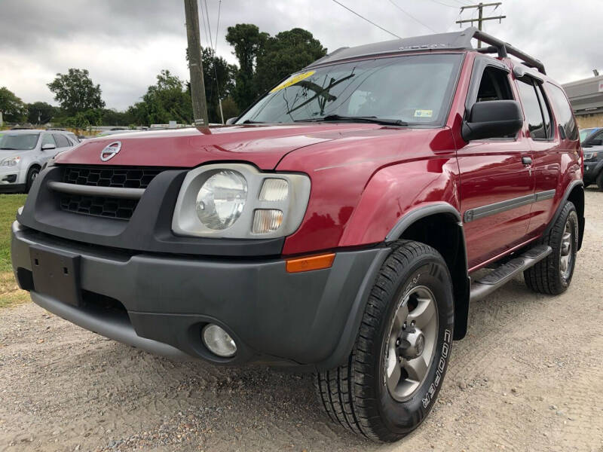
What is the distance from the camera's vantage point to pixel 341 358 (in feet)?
5.70

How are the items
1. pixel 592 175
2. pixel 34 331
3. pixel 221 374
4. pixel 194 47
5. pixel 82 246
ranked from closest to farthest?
pixel 82 246
pixel 221 374
pixel 34 331
pixel 194 47
pixel 592 175

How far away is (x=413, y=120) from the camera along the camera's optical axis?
2574mm

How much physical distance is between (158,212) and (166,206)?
0.10ft

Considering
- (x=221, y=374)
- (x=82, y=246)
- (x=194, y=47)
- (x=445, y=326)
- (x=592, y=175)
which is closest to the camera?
(x=82, y=246)

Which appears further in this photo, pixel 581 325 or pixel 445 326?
pixel 581 325

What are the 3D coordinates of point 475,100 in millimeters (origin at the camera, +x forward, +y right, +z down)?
(2799, 1005, -726)

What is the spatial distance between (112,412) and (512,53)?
3.67m

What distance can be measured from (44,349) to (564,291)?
13.7 ft

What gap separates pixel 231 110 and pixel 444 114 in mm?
57166

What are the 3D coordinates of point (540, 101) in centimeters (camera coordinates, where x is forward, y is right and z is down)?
(391, 194, -101)

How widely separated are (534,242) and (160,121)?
184 ft

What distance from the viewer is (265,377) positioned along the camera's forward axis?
2.72 m

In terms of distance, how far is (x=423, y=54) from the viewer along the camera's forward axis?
2.99m

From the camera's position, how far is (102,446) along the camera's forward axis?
2.09m

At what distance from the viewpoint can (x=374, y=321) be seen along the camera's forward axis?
1812mm

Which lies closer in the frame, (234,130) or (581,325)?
(234,130)

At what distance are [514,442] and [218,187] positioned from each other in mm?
1675

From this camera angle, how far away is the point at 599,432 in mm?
2178

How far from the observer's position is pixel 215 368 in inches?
110

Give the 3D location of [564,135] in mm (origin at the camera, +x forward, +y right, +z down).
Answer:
(4184, 2272, -785)

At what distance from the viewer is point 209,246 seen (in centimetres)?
164

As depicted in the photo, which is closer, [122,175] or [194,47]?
[122,175]
